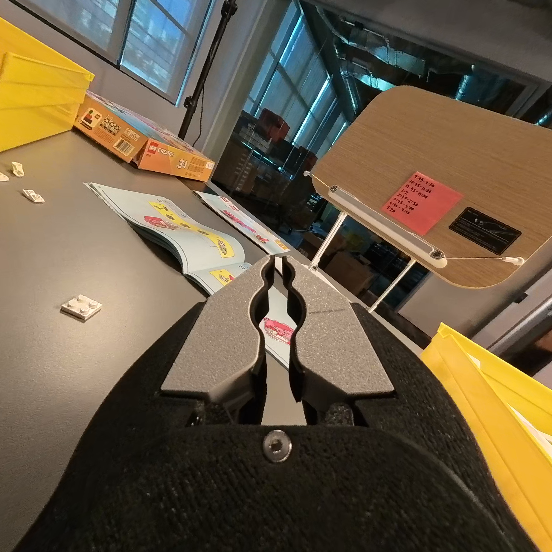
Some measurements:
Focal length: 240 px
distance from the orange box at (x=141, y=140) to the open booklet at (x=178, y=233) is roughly 269 mm
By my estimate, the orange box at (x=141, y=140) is 441 mm from the camera.
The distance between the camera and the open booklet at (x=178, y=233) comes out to 297 mm.
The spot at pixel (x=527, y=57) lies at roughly 1892 mm from the camera.
